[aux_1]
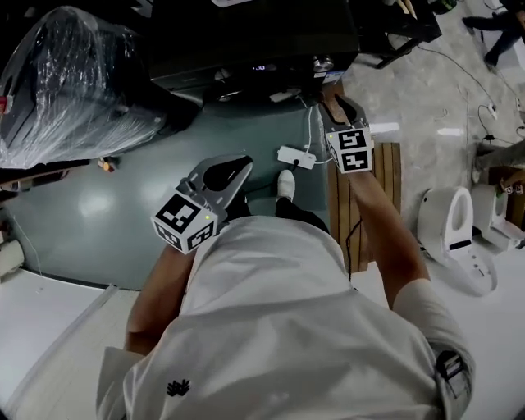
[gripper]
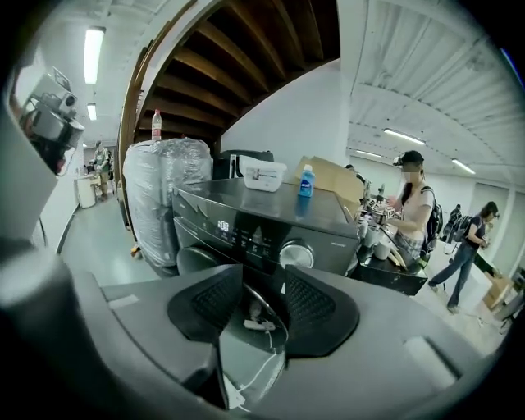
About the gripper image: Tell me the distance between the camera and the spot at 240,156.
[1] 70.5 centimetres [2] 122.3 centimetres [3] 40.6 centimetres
2
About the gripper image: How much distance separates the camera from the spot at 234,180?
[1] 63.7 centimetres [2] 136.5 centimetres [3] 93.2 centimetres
1
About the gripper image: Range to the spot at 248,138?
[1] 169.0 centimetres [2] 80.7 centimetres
1
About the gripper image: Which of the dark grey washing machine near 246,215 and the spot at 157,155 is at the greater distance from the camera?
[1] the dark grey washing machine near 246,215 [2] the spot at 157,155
2
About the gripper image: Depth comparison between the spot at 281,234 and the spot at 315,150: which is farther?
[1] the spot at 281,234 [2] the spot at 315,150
2
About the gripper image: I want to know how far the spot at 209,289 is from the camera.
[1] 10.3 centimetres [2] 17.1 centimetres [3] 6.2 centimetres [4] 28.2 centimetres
3
